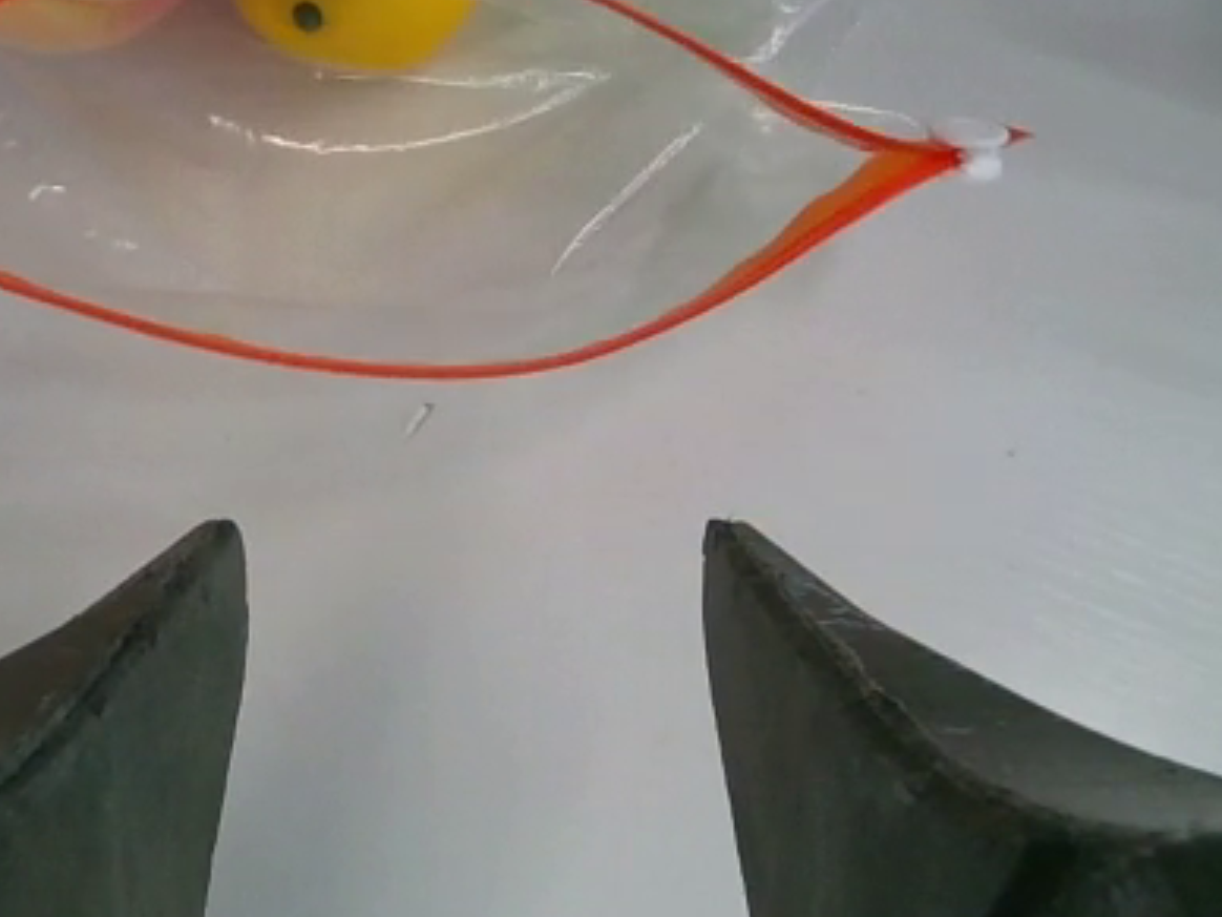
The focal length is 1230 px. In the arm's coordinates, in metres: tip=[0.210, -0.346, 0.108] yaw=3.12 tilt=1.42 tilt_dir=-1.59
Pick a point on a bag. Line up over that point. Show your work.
Bag: at (360, 184)
Where the gripper would land: (465, 765)
Gap right in the picture ≈ -0.027 m
Gap up in the picture ≈ 0.138 m
Picture right, in the arm's axes = (cos(yaw), sin(yaw)) = (cos(3.12), sin(3.12)) = (-1.000, 0.022)
Picture up, in the arm's axes = (-sin(yaw), cos(yaw)) = (-0.022, -1.000)
Move = gap right × picture right + gap up × picture up = -0.027 × (-1.000, 0.022) + 0.138 × (-0.022, -1.000) = (0.024, -0.139) m
Goal = tip + move = (0.210, -0.346) + (0.024, -0.139) = (0.234, -0.485) m
Distance to move = √(0.024² + (-0.139)²) = 0.141 m
Lined up already (within 0.02 m)? 0.141 ≥ 0.02, so no
